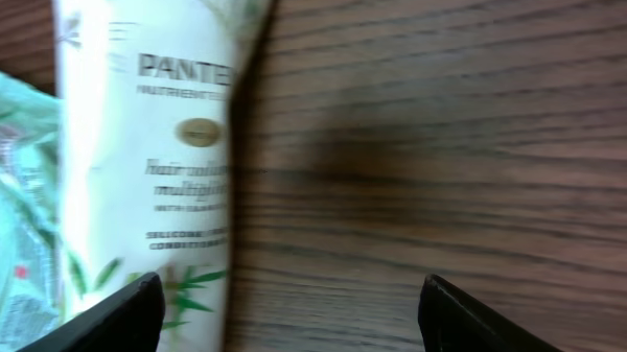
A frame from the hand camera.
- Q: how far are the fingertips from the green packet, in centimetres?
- 12.6 cm
